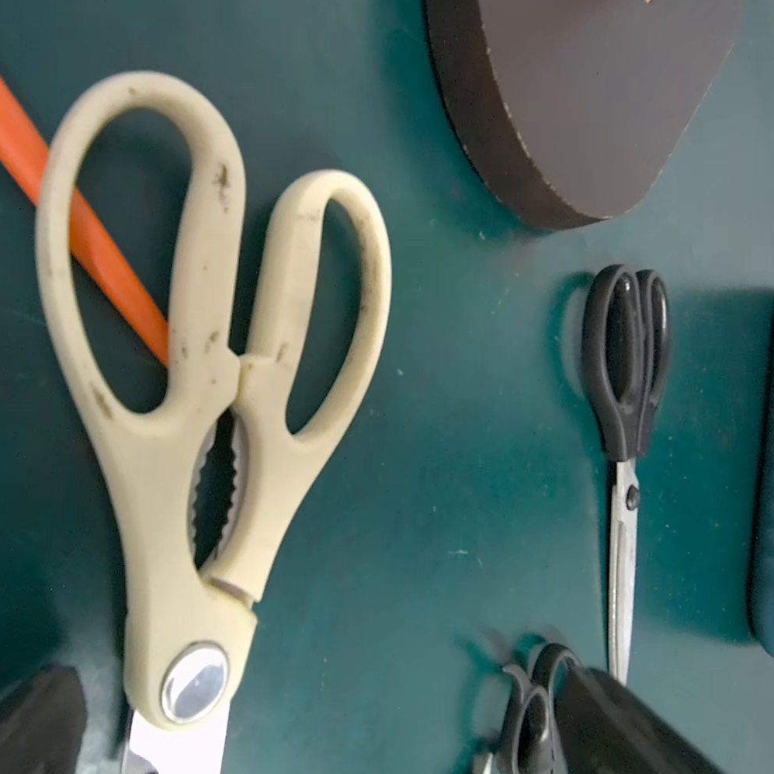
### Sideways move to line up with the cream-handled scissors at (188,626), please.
left by 27mm

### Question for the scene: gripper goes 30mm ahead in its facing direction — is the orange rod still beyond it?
yes

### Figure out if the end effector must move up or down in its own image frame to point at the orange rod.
up

